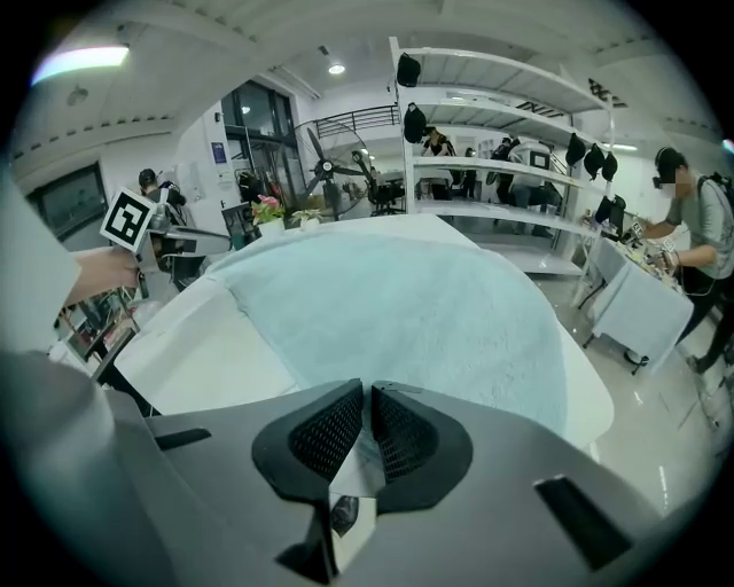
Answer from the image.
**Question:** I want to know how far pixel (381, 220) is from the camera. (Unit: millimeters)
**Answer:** 555 mm.

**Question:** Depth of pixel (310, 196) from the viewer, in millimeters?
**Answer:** It's 1237 mm away.

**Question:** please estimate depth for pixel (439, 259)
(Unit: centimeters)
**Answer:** Depth: 25.0 cm.

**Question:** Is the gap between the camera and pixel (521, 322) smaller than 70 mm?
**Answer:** no

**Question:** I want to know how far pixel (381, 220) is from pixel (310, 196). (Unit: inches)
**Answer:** Roughly 39.8 in in a straight line.

